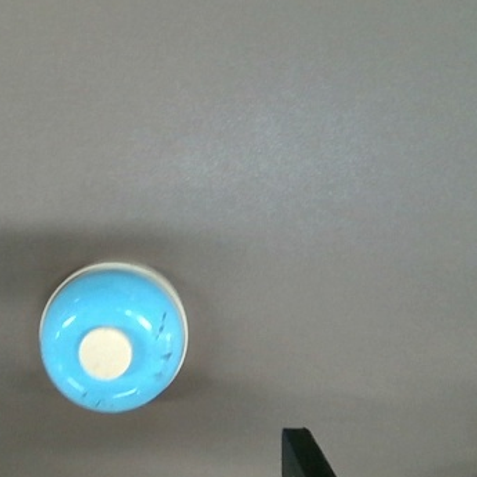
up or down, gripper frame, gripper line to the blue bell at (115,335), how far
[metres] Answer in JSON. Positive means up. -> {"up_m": 0.022}
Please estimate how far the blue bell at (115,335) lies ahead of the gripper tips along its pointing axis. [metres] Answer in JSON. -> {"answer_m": 0.039}
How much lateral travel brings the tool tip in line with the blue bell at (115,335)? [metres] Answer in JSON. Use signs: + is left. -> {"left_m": 0.005}
